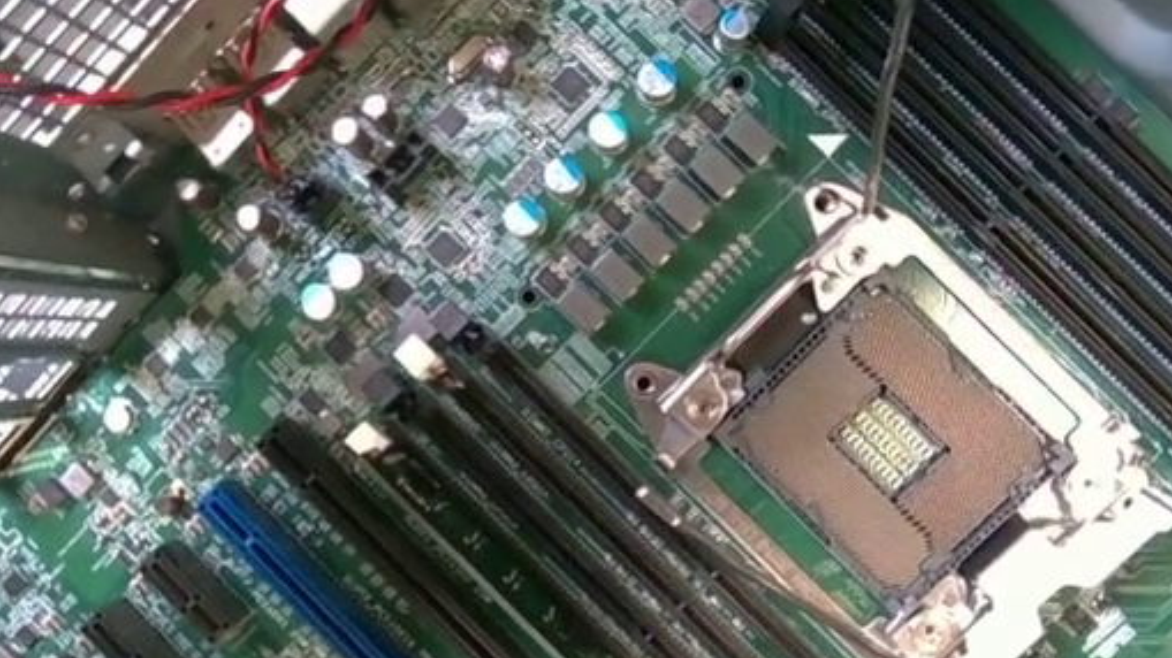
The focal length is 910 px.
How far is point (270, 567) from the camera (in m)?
0.205
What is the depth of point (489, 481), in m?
0.206
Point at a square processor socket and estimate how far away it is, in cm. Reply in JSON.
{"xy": [876, 431], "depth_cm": 20.1}
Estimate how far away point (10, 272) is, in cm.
16.1
